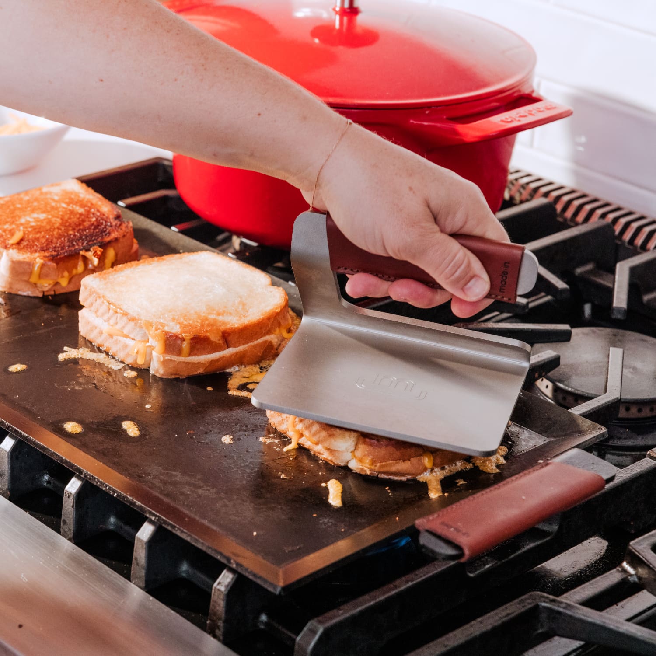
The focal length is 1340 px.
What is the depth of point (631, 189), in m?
1.05
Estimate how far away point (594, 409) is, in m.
0.79
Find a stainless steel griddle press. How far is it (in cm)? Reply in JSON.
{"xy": [392, 363], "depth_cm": 76.3}
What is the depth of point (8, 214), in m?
0.96
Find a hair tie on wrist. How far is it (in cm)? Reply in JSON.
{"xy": [326, 158], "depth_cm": 70.7}
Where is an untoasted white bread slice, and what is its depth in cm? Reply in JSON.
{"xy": [183, 314], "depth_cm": 84.8}
